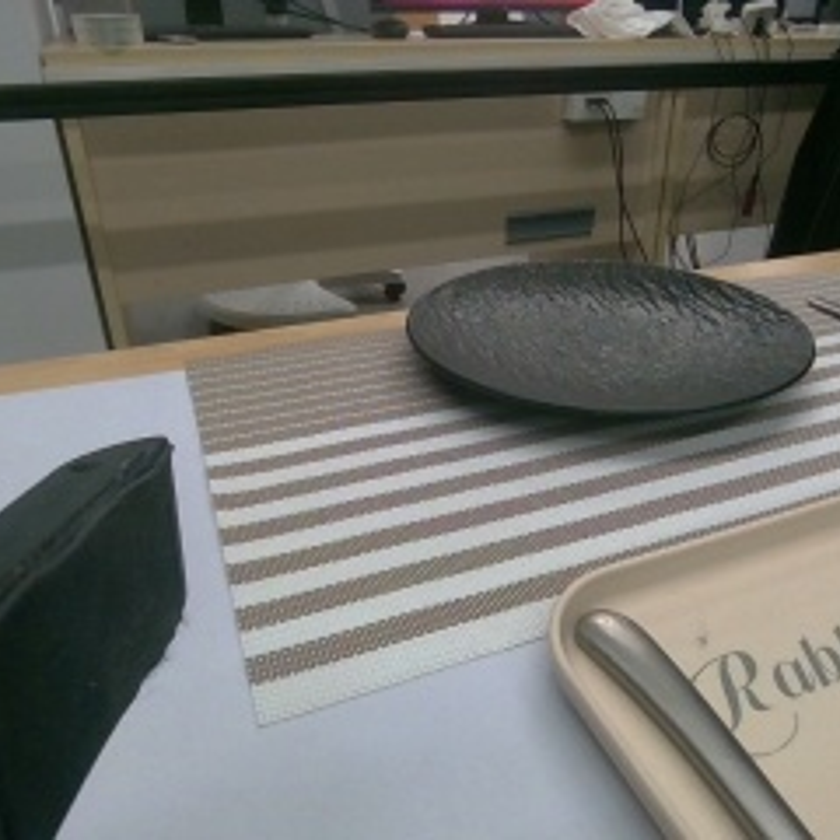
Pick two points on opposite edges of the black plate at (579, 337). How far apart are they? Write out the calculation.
True span ≈ 20.0 cm
Edge pixels: (411, 339), (810, 339)
Span in pixels = 810 - 411 = 399 px
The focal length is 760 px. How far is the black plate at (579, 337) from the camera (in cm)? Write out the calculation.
Depth = focal length × true span / span in pixels = 760 × 20.0 / 399 = 38.1 cm
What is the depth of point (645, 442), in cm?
33.1
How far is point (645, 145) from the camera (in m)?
1.615
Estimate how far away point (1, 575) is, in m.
0.060
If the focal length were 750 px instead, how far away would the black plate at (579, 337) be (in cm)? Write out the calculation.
Depth = focal length × true span / span in pixels = 750 × 20.0 / 399 = 37.6 cm
